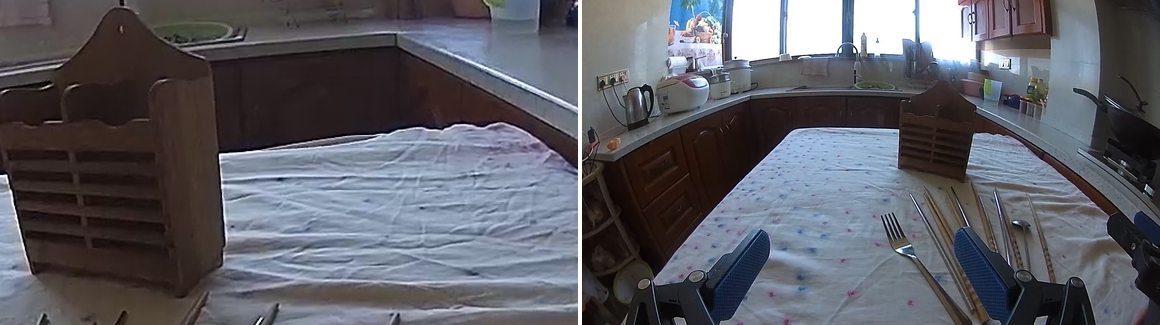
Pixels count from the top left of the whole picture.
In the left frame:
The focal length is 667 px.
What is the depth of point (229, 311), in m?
0.40
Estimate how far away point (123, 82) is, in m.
0.47
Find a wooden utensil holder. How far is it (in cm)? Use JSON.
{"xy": [118, 166], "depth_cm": 41.6}
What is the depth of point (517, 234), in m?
0.46
